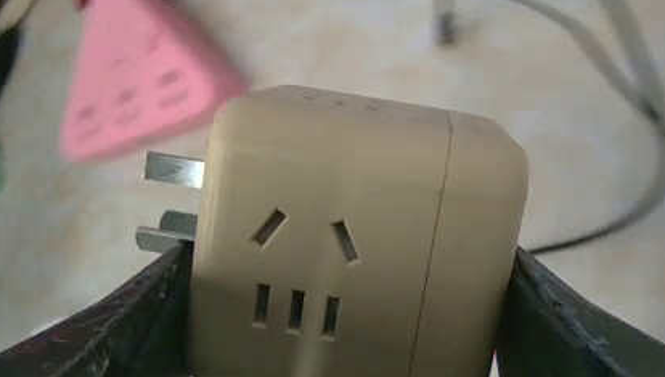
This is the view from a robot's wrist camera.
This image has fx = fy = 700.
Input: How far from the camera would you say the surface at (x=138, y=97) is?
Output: around 46.3 cm
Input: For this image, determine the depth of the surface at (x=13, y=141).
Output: around 60.4 cm
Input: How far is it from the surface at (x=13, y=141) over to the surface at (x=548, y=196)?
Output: around 46.7 cm
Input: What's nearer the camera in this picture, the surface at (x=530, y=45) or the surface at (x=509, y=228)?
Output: the surface at (x=509, y=228)
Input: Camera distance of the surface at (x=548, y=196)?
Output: around 33.0 cm
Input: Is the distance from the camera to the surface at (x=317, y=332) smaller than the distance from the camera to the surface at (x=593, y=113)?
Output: yes
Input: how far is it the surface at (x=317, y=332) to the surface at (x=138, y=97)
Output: around 37.0 cm
